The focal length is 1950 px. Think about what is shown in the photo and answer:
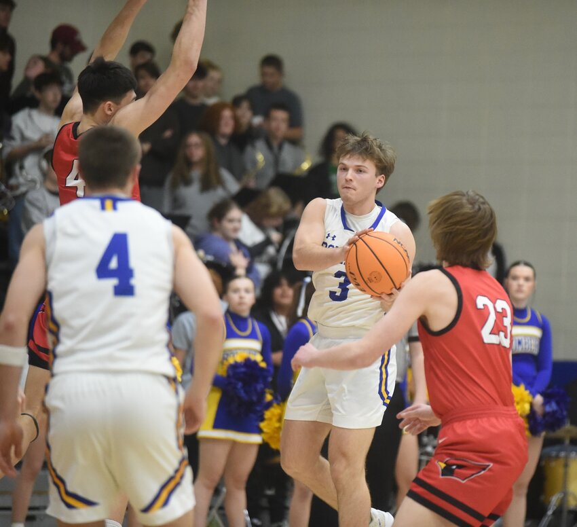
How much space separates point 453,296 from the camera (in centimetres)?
819

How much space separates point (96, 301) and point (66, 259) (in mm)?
215

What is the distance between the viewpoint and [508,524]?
49.3 ft

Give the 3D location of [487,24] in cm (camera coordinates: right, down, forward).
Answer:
(235, -282, 2301)

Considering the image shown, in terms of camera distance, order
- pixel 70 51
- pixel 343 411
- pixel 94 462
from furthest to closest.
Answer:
1. pixel 70 51
2. pixel 343 411
3. pixel 94 462

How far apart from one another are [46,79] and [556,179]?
21.7 feet

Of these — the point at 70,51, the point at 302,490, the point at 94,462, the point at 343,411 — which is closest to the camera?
the point at 94,462

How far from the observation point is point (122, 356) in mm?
7100

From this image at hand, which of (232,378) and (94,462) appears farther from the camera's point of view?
(232,378)

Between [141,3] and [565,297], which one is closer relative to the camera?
[141,3]

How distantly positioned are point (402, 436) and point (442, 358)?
22.6 feet

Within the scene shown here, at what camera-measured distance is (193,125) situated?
2143 centimetres

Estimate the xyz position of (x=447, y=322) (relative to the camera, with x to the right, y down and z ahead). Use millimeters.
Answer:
(667, 250, 8208)

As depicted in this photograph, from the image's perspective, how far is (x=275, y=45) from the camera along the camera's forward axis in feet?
79.4

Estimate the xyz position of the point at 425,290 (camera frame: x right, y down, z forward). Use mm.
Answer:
(571, 111, 8107)

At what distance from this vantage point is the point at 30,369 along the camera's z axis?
1015 centimetres

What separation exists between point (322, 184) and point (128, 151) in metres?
13.5

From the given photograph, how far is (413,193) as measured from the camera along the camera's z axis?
23.4 metres

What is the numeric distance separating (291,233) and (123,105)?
10.1m

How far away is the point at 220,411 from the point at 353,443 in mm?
4181

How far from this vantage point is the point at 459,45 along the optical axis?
23.2m

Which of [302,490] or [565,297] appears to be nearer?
[302,490]

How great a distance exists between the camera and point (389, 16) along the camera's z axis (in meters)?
23.5
